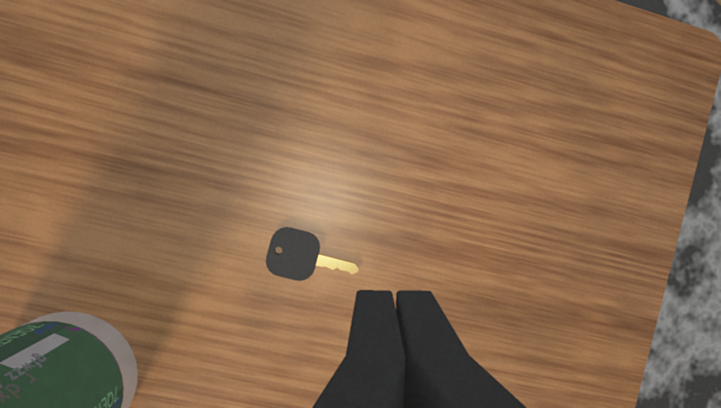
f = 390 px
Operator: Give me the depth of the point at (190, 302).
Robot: about 0.210 meters
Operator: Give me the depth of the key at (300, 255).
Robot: about 0.211 meters
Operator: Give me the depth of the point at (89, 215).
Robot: about 0.203 meters
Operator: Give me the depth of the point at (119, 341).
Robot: about 0.202 meters
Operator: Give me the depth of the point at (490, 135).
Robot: about 0.223 meters
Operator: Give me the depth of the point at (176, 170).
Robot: about 0.206 meters
